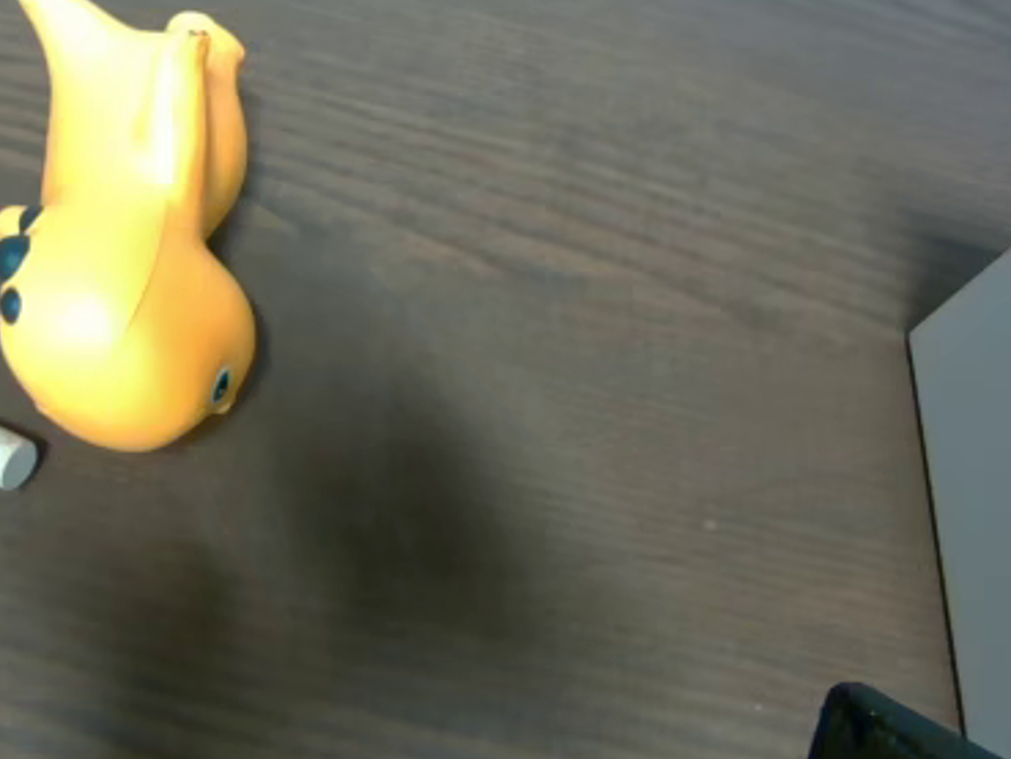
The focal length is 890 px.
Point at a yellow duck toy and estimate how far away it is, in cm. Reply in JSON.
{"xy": [124, 302], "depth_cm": 21.6}
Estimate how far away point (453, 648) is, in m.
0.252
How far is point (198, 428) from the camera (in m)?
0.272
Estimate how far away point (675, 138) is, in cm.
36.2
